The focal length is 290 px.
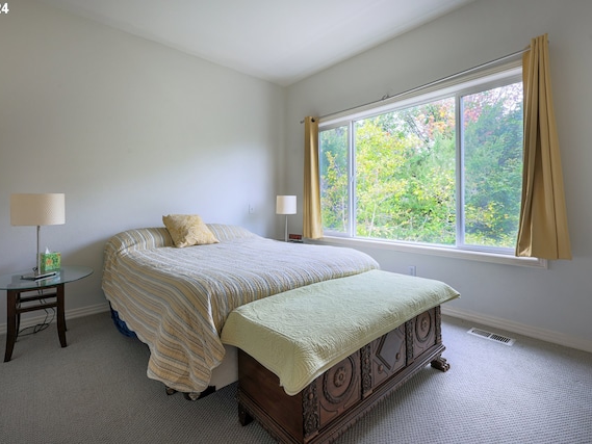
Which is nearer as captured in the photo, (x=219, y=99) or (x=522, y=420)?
(x=522, y=420)

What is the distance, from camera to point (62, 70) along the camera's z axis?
2695 millimetres

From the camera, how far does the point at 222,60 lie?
3.66 m

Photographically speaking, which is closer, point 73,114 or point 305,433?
point 305,433

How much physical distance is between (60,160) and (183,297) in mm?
2216

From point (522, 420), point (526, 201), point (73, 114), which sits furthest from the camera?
point (73, 114)

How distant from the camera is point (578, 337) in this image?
7.00 feet

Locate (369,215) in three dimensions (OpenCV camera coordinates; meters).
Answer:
(0.91, -0.08, 3.61)

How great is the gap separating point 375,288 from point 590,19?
2.42m

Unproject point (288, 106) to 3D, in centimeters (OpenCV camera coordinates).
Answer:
(-11, -177, 446)

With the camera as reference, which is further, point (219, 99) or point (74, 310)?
point (219, 99)

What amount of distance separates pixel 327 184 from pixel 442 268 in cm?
187

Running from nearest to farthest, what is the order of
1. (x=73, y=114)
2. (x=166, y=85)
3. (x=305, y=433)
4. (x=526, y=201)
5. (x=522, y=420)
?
(x=305, y=433) → (x=522, y=420) → (x=526, y=201) → (x=73, y=114) → (x=166, y=85)

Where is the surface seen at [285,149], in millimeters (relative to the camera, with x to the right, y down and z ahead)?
(-162, -1126, 4511)

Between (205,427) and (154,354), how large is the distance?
0.44 m

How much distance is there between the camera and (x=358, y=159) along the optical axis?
148 inches

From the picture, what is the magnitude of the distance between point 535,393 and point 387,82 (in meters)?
2.97

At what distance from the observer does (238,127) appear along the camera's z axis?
3.96 meters

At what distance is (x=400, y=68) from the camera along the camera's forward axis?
3.11 m

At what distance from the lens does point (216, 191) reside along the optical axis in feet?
12.3

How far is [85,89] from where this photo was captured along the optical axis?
282 centimetres

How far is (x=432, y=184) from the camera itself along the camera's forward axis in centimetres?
300

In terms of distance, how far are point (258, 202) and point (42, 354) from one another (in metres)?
2.78
